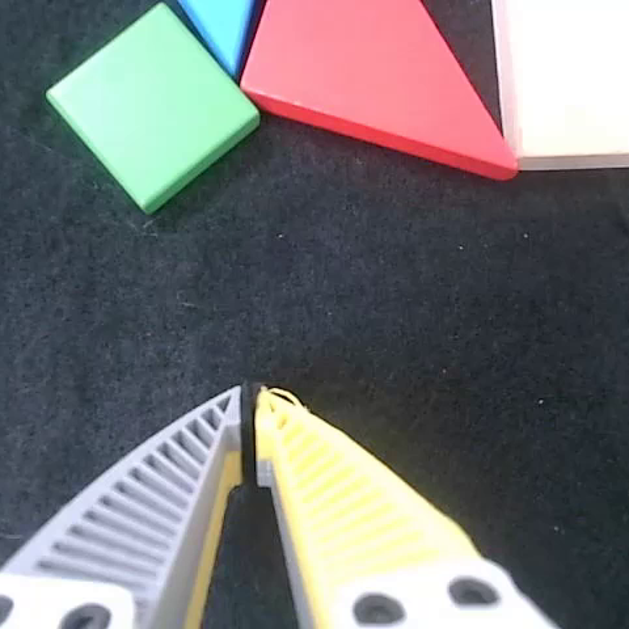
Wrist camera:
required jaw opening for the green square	3.4 centimeters.
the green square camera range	13.1 centimeters.
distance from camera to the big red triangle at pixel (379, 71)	13.4 centimeters.
